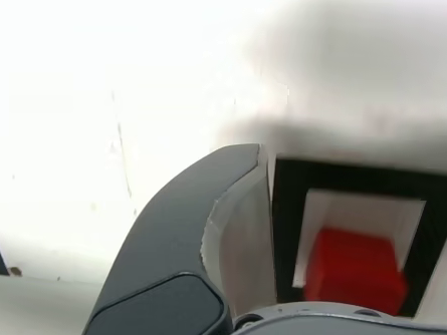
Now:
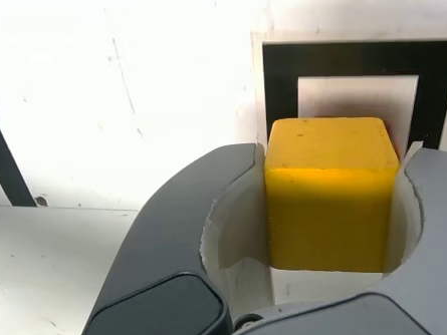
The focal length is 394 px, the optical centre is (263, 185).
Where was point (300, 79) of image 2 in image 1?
[310, 191]
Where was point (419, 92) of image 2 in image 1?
[424, 217]
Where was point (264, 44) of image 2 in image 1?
[278, 157]
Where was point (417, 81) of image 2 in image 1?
[423, 207]
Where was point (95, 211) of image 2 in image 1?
[75, 286]
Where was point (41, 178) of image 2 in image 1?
[19, 248]
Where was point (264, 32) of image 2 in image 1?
[280, 146]
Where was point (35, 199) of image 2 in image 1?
[9, 268]
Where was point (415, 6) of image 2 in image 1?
[432, 142]
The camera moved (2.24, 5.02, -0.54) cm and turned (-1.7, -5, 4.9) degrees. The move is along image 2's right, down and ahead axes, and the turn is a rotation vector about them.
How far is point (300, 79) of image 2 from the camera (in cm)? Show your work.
Match in image 1: (310, 191)
Lens distortion: small
Without the rotation = (310, 191) rotated by (1.7, 5, -4.9) degrees = (345, 174)
Shift in y = 174 - 79 = 95 px
Pixels from centre = 174 - 185 = -11 px
Depth = (focal length * move down - pixels from centre * move ahead) / shift = (394 * 5.02 - (-11) * (-0.54)) / 95 = (1977.88 - 5.94) / 95 = 1971.94 / 95 = 20.8 cm
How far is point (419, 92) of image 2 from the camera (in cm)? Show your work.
Match in image 1: (424, 217)
Lens distortion: small
Without the rotation = (424, 217) rotated by (1.7, 5, -4.9) degrees = (467, 190)
Shift in y = 190 - 92 = 98 px
Pixels from centre = 190 - 185 = 5 px
Depth = (focal length * move down - pixels from centre * move ahead) / shift = (394 * 5.02 - 5 * (-0.54)) / 98 = (1977.88 - (-2.7)) / 98 = 1980.58 / 98 = 20.2 cm
